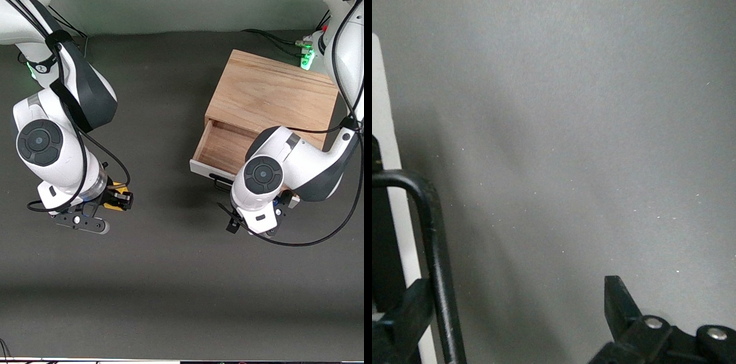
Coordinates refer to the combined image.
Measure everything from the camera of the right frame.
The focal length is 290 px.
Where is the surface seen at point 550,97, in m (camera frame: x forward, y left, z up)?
(0.273, 0.004, 0.078)

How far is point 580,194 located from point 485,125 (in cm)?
11.4

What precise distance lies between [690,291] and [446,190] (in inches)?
10.60

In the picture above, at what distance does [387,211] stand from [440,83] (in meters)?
0.161

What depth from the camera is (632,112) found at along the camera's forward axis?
10.81 inches

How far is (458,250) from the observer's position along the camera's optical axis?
0.303m

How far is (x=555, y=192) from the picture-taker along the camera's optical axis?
0.289m

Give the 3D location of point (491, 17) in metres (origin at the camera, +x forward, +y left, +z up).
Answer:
(0.261, 0.056, 0.148)

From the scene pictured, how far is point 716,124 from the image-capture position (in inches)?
10.82

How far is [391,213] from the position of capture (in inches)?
6.21

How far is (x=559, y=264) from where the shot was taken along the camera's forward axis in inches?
11.94

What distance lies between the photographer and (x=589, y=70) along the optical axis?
0.268 meters

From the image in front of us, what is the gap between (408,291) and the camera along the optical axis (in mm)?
131

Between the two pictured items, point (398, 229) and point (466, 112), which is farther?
point (466, 112)

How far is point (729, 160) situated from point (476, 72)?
249 mm

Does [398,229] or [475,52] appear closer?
[398,229]
